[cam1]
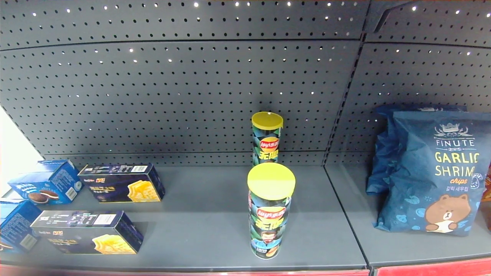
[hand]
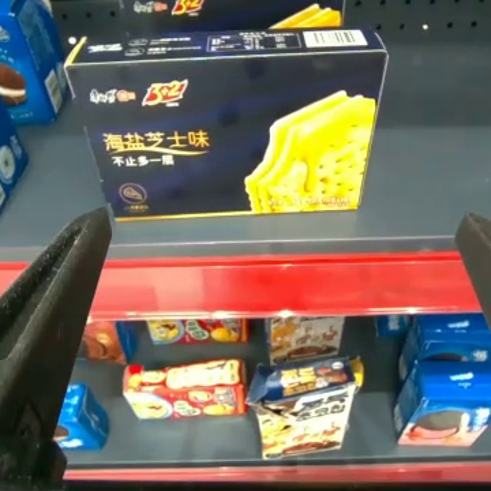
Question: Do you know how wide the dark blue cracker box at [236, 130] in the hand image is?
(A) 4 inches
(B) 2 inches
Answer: A

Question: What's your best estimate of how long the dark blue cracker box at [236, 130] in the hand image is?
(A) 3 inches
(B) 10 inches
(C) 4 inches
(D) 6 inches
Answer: D

